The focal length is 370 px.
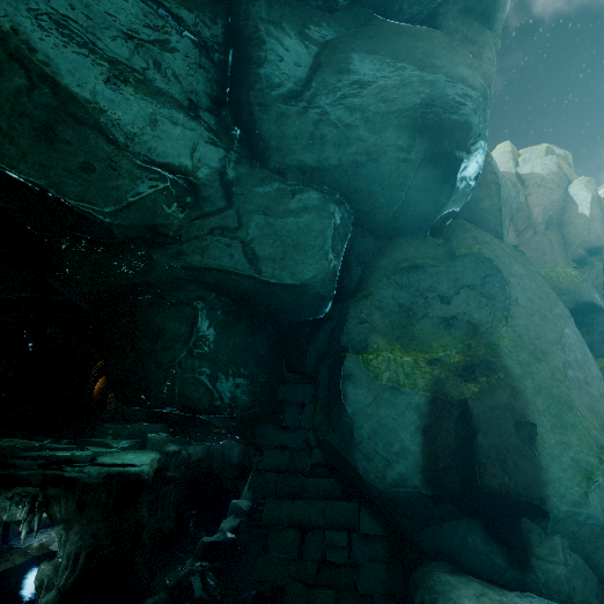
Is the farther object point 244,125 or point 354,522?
point 354,522

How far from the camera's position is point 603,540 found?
4079 millimetres

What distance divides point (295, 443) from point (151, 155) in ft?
19.3

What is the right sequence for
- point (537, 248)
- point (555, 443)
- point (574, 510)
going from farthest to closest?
point (537, 248) → point (555, 443) → point (574, 510)

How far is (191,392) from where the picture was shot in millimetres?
6376

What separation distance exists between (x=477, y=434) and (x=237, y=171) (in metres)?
5.22

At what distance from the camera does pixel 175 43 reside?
18.1 ft

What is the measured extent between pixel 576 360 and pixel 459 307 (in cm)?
211

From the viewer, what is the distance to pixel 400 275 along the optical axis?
694cm

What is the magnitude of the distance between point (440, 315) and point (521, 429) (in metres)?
2.39

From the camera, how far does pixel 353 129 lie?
18.8ft

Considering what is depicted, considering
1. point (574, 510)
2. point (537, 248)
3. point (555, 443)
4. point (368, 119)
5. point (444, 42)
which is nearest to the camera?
point (574, 510)

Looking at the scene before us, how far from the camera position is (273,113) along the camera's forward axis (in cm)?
581

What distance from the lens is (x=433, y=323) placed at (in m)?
6.43

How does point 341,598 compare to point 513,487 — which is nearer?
point 513,487

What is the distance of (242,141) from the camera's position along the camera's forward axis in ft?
20.2

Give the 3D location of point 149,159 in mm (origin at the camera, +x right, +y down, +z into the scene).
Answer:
(-2143, -2029, 5250)

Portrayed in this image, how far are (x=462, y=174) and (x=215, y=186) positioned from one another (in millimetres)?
4146

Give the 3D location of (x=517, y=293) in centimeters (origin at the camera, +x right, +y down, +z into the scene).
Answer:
(384, -16, 641)

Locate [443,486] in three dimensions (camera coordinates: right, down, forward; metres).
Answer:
(1.73, 2.24, 4.54)

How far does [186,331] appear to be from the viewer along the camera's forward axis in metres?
6.30

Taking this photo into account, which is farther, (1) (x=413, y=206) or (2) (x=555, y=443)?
(1) (x=413, y=206)

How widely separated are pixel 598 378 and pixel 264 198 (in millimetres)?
6552
